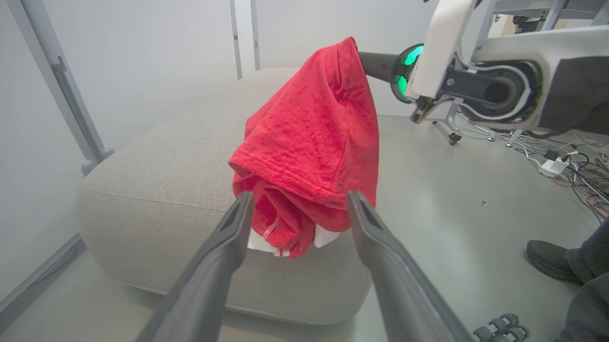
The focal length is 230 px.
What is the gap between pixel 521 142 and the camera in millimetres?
1340

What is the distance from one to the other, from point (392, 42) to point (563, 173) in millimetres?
1044

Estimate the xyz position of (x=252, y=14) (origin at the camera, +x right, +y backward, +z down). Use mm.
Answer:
(-287, -1237, -915)

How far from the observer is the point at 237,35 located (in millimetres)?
1317

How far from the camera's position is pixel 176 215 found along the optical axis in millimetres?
356

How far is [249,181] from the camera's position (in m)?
0.234

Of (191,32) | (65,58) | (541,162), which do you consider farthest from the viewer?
(541,162)

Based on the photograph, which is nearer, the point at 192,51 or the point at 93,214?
the point at 93,214

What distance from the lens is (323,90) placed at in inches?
8.59

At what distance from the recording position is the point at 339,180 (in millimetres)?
210

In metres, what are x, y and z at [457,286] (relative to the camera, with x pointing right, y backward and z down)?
(0.410, -0.608, 0.283)

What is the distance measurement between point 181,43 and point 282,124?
3.323 feet

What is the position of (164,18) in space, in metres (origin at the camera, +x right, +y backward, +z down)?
(-0.515, -0.816, -0.599)

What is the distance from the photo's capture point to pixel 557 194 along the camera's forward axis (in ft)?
3.146

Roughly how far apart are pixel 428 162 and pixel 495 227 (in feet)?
1.457

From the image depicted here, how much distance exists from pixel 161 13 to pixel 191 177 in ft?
2.642

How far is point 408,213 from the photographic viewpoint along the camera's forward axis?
0.838 meters

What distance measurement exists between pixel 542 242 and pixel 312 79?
35.19 inches

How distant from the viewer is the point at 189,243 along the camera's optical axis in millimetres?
361

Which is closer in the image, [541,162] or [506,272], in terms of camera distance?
[506,272]

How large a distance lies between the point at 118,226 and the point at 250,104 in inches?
16.56

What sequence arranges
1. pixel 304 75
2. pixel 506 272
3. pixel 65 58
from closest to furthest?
pixel 304 75
pixel 65 58
pixel 506 272

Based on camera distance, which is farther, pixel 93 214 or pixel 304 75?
pixel 93 214
